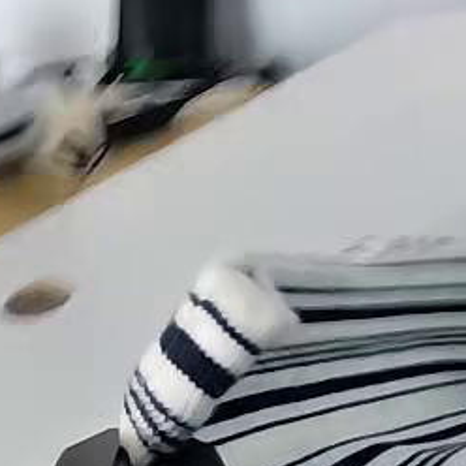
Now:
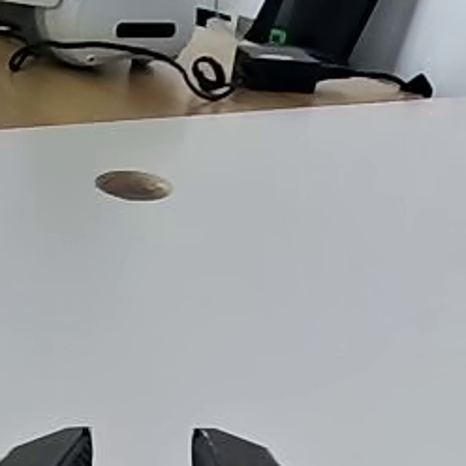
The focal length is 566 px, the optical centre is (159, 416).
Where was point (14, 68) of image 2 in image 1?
out of view
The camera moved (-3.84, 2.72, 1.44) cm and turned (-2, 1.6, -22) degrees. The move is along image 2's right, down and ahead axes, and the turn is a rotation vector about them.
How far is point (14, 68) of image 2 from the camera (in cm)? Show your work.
Same point in image 1: out of view, so can't triangulate
Depth by eye ≈ 55.7 cm
